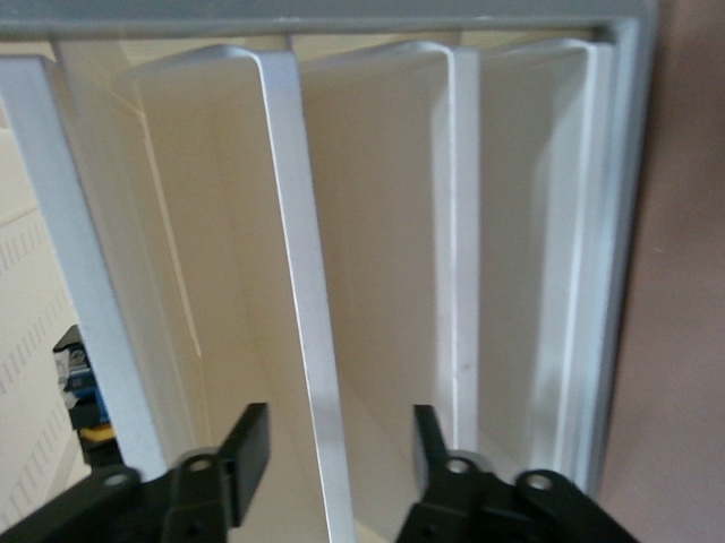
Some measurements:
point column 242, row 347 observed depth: 48.4 centimetres
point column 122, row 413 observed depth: 13.7 centimetres
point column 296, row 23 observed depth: 13.0 centimetres
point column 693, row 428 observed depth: 19.7 centimetres
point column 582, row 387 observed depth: 23.2 centimetres
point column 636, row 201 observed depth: 20.5 centimetres
